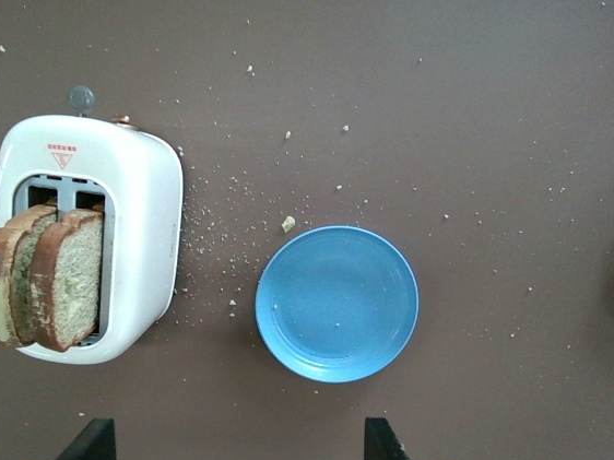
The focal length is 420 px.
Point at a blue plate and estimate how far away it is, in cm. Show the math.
Location: (335, 301)
Endpoints: (256, 304), (417, 304)
Apparent size = 417 - 256 = 161 px
Actual size ≈ 19.6 cm
Depth = focal length · actual size / apparent size = 420 · 19.6 / 161 = 51.1 cm
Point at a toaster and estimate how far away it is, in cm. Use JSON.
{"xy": [81, 161], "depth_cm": 35.0}
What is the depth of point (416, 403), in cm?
56.1
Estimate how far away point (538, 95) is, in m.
0.48
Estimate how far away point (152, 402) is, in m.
0.57
